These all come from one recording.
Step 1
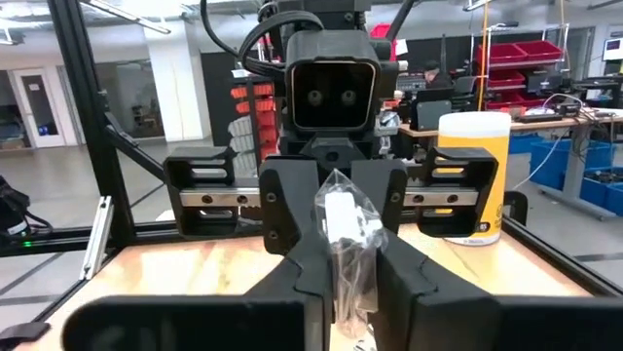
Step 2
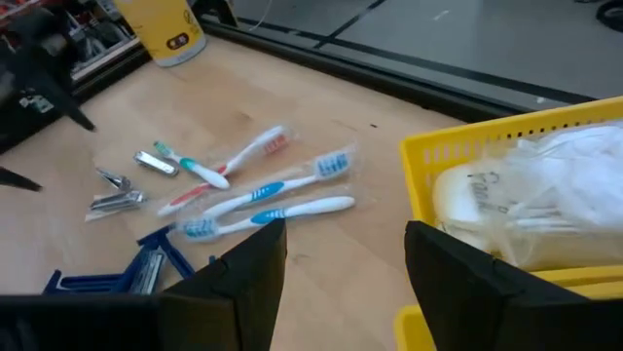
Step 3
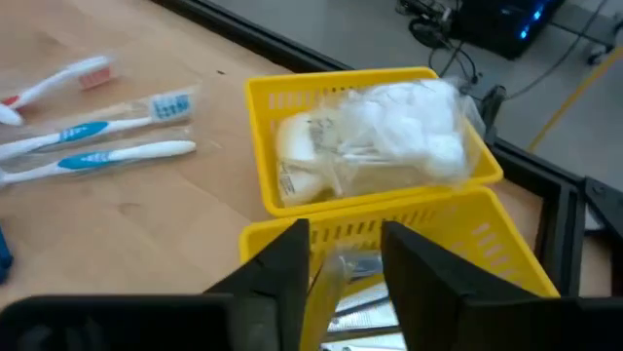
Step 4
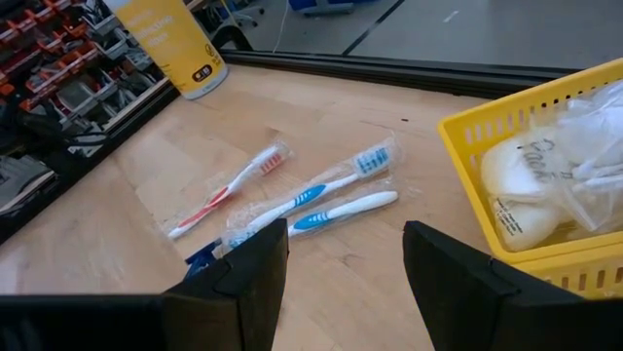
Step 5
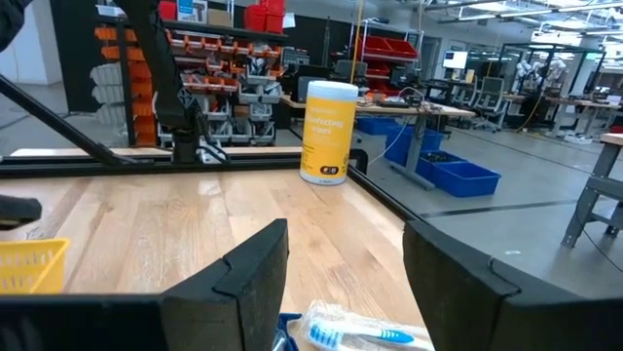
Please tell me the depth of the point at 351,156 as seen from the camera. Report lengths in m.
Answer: 0.83 m
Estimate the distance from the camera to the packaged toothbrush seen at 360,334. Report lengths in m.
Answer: 0.32 m
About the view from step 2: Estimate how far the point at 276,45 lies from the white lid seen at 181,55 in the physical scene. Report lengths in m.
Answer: 0.21 m
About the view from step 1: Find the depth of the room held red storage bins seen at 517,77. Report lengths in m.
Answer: 3.44 m
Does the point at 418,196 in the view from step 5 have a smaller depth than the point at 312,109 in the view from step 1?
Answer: no
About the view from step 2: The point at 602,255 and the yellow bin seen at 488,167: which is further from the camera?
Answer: the yellow bin seen at 488,167
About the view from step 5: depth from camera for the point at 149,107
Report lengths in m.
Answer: 2.33 m
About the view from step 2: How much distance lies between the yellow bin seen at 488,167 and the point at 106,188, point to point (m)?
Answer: 0.42 m
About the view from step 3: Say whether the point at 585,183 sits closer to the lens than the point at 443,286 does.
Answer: no
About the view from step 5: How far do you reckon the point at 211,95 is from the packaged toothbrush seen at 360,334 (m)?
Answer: 2.12 m
